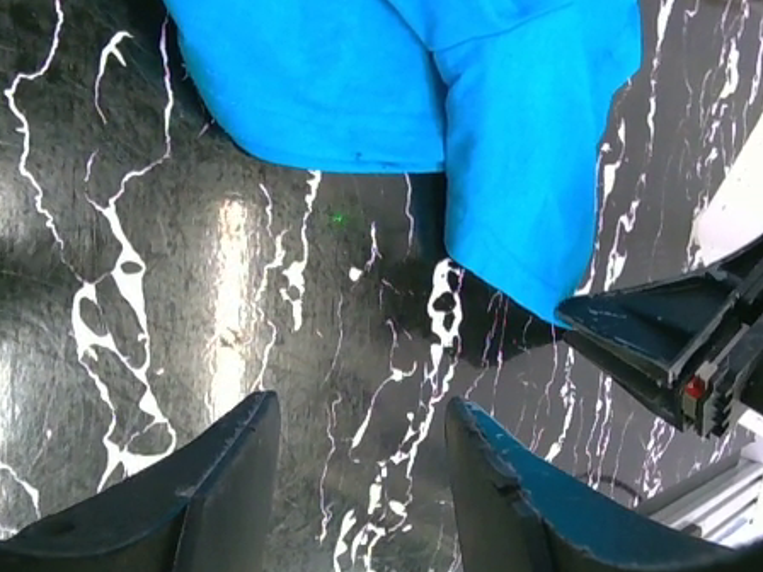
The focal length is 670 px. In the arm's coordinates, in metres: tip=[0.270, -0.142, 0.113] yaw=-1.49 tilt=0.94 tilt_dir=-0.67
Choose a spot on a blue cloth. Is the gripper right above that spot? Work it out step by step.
Blue cloth: at (460, 43)
Going straight down, the gripper lands at: (151, 328)
Error right in the picture ≈ 0.124 m
Error up in the picture ≈ 0.102 m
Picture right, in the arm's axes = (cos(yaw), sin(yaw)) = (cos(-1.49), sin(-1.49)) = (0.081, -0.997)
Picture up, in the arm's axes = (-sin(yaw), cos(yaw)) = (0.997, 0.081)
Move = error right · picture right + error up · picture up = 0.124 · (0.081, -0.997) + 0.102 · (0.997, 0.081) = (0.112, -0.115) m
Target = tip + move = (0.270, -0.142) + (0.112, -0.115) = (0.382, -0.257) m
Length of the move = √(0.112² + (-0.115)²) = 0.161 m
Lined up (within 0.02 m)? 0.161 ≥ 0.02, so no
